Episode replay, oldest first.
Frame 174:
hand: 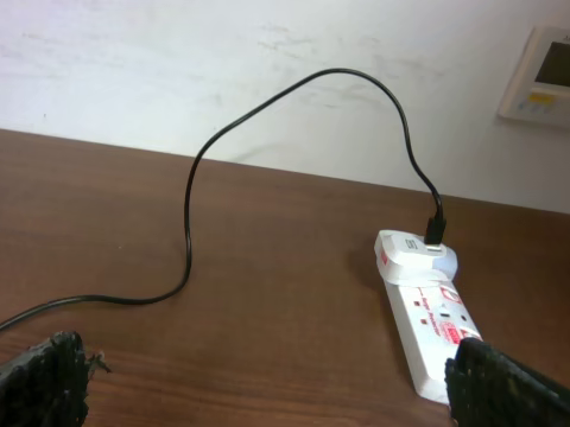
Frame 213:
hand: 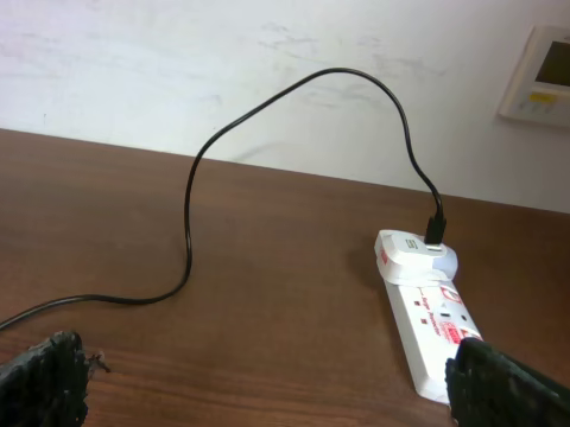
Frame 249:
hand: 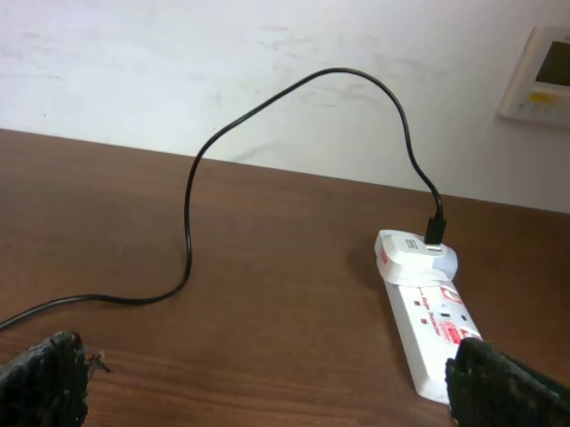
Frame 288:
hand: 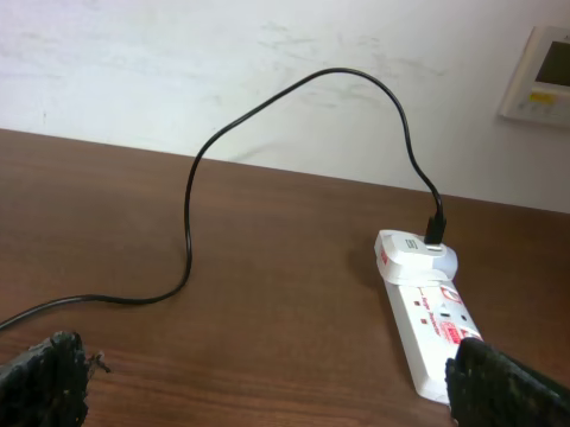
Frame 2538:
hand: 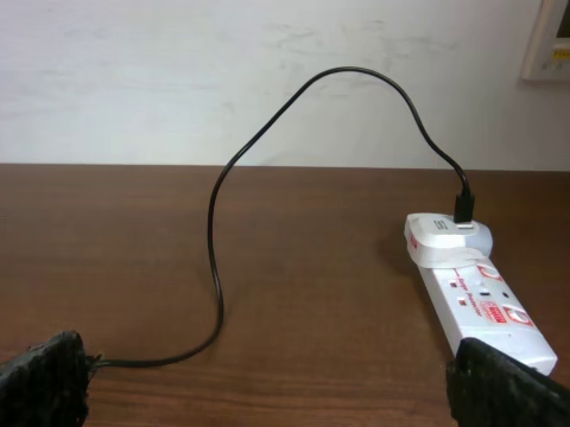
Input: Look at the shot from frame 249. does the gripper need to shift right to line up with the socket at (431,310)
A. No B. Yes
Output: B
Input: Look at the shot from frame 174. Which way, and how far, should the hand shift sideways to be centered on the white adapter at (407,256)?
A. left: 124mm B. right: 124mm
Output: B
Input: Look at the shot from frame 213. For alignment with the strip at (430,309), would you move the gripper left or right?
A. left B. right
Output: B
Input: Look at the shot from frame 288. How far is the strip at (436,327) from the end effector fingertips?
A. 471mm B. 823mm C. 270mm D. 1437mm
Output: C
